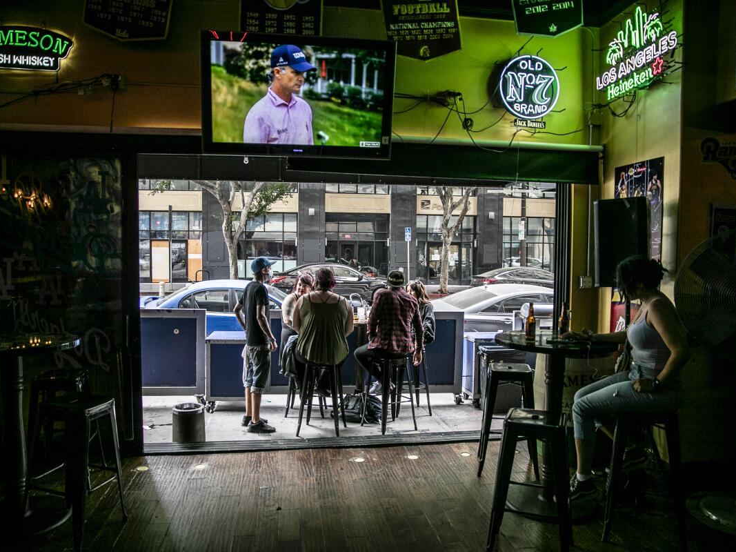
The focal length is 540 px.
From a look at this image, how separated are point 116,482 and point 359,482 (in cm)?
182

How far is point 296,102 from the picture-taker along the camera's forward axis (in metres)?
3.99

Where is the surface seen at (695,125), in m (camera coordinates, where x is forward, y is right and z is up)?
(4.10, 2.48, 1.14)

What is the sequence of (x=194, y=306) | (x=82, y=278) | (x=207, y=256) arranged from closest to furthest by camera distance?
1. (x=82, y=278)
2. (x=194, y=306)
3. (x=207, y=256)

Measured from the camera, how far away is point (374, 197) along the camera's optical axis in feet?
75.2

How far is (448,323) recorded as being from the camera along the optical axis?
665 cm

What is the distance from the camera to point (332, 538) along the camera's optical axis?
322cm

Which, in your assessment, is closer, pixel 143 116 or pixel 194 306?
pixel 143 116

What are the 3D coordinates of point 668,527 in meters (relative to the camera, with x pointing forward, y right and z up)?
(3.38, 1.87, -1.57)

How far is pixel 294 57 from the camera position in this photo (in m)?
3.84

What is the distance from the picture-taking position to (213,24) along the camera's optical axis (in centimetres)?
443

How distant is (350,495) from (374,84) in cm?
299

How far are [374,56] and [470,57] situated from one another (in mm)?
1312

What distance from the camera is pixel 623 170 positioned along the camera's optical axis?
15.7 ft

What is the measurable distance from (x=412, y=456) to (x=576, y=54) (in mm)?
3945

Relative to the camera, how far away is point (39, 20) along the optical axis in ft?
13.8

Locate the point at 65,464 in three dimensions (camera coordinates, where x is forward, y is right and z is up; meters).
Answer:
(3.22, -1.81, -1.13)

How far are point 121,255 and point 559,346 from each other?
3.38 meters

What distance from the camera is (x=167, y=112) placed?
14.4 feet

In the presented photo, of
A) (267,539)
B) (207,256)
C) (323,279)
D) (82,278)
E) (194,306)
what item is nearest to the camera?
(267,539)

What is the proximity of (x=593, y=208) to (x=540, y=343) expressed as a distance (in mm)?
1942

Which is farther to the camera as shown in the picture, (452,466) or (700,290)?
(452,466)

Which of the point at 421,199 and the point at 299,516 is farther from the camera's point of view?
the point at 421,199
